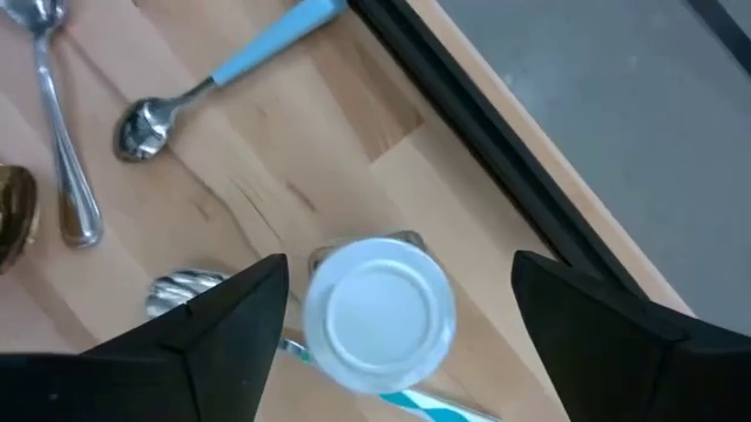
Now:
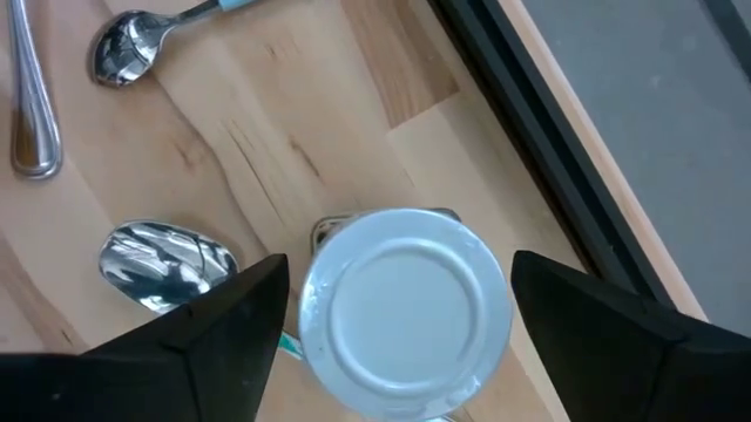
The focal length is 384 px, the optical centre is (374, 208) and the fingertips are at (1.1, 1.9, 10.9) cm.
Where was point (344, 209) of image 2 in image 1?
[339, 234]
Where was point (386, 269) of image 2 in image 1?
[363, 283]
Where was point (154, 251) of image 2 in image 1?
[191, 294]
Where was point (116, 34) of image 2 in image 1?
[135, 117]
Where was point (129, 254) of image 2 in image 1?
[173, 299]
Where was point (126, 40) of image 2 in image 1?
[142, 121]
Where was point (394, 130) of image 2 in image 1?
[375, 163]
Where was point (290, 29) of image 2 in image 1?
[275, 92]
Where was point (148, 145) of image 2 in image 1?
[171, 206]
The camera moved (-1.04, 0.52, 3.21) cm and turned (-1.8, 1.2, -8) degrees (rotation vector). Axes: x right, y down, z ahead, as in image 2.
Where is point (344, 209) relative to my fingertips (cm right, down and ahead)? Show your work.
In image 1: (339, 234)
Lens distortion: small, but the shift is too small to rely on once the turn is undone
Depth: about 18.6 cm
Right of the camera = (x - centre x) * depth / focal length = (344 - 374) * 18.6 / 384 = -1.5 cm
Down from the camera = (y - centre y) * depth / focal length = (209 - 208) * 18.6 / 384 = 0.0 cm
From the fingertips = (right, down, depth) - fingertips = (-1.5, 0.0, 18.6) - (1.1, 1.9, 10.9) = (-2.6, -1.9, 7.7) cm
Between the fingers? no
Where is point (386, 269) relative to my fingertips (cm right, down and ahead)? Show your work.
In image 1: (363, 283)
Lens distortion: small
With the camera's turn undone = (363, 283) rotated by (1.8, -1.2, 8) degrees = (346, 268)
Parallax in x = 346 - 386 = -40 px
Pixels from centre = 346 - 374 = -28 px
Depth = (focal length * move right - pixels from centre * move ahead) / parallax = (384 * (-1.04) - (-28) * 3.21) / (-40) = (-399.36 - (-89.88)) / (-40) = -309.48 / (-40) = 7.7 cm
Right of the camera = (x - centre x) * depth / focal length = (386 - 374) * 7.7 / 384 = 0.2 cm
Down from the camera = (y - centre y) * depth / focal length = (269 - 208) * 7.7 / 384 = 1.2 cm
From the fingertips = (right, down, depth) - fingertips = (0.2, 1.2, 7.7) - (1.1, 1.9, 10.9) = (-0.9, -0.7, -3.2) cm
Between the fingers? maybe
